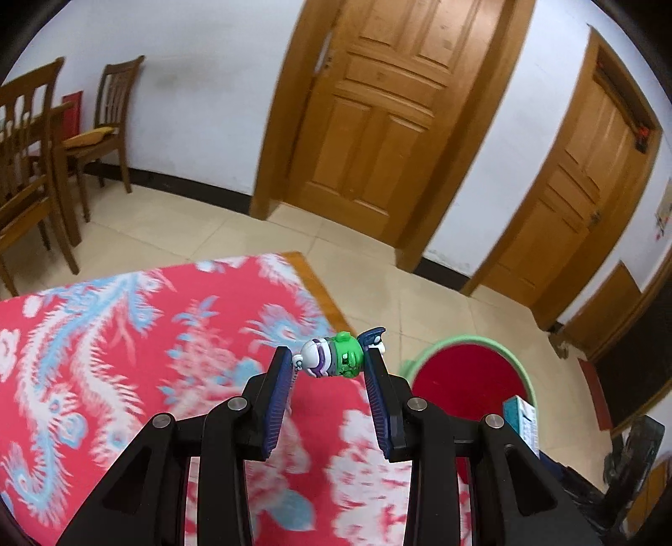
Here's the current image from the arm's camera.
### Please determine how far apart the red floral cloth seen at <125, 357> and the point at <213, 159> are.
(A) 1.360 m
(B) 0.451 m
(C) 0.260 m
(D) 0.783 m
A

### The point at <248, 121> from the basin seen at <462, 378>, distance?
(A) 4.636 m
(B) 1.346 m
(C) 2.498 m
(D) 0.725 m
B

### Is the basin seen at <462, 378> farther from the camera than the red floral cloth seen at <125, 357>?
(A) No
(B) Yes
B

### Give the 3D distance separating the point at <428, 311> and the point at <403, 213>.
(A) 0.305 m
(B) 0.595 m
B

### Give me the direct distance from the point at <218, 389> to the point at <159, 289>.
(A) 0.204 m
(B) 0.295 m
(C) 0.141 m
C

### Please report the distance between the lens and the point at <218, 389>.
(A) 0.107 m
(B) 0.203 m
B

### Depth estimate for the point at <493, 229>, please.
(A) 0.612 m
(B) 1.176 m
B

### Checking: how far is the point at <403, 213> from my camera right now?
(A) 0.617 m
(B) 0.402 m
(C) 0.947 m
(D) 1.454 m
D

